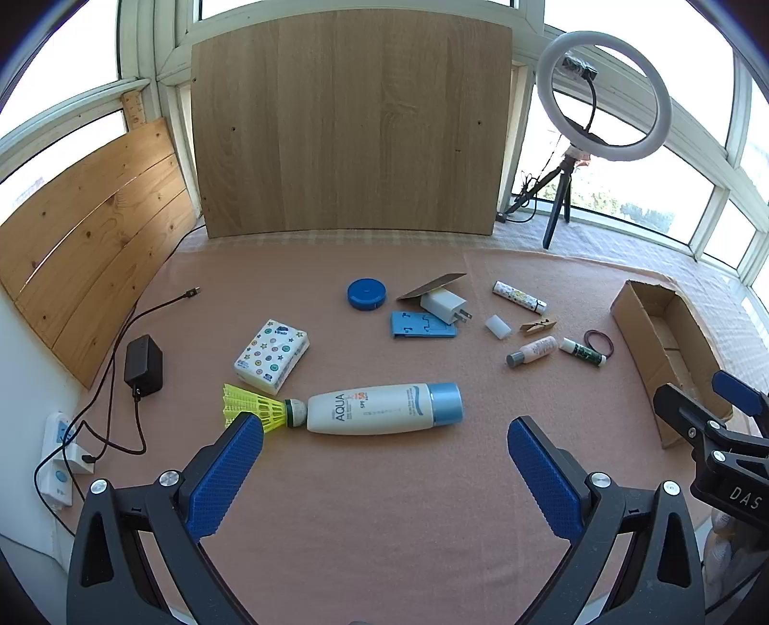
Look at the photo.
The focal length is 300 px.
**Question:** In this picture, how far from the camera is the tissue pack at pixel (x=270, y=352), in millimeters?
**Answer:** 286mm

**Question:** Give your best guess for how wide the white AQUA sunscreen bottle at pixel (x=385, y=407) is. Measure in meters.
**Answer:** 0.045m

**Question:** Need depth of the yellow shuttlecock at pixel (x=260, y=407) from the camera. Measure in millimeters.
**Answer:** 237mm

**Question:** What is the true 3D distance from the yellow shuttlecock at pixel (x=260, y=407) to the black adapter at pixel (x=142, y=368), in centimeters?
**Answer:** 17.2cm

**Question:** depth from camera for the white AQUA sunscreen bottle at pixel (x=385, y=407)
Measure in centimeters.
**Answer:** 25.4cm

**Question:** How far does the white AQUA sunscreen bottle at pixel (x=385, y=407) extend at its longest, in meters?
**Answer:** 0.150m

